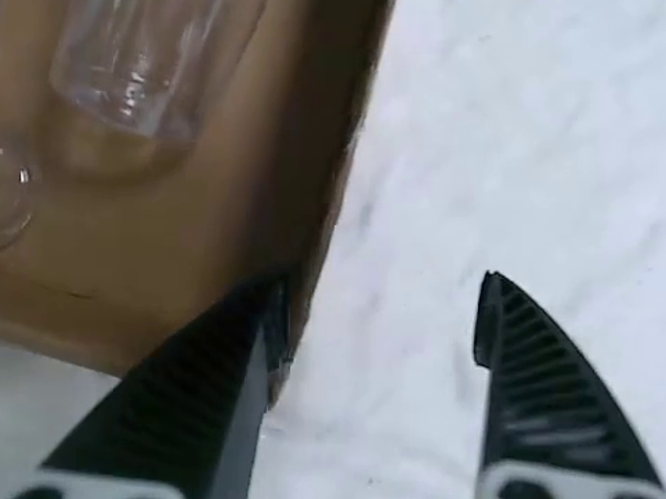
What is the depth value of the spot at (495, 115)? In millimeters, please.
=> Estimated at 193 mm.
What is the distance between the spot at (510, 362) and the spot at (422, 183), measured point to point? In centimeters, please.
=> About 9.4 cm, straight-line.
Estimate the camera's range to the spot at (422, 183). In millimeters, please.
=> It's 193 mm away.
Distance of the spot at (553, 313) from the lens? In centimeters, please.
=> Looks like 18.9 cm.
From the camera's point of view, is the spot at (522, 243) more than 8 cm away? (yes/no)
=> yes
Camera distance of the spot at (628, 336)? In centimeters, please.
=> Somewhere near 18.8 cm.
